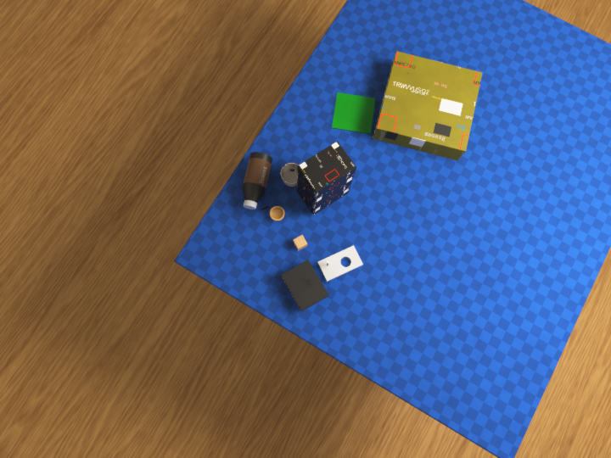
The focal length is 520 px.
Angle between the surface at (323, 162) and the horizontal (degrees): 0
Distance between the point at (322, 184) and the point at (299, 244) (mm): 187
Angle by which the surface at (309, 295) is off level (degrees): 0
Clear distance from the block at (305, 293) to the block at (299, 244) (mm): 34
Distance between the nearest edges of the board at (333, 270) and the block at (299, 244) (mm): 45
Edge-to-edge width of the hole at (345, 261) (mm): 25
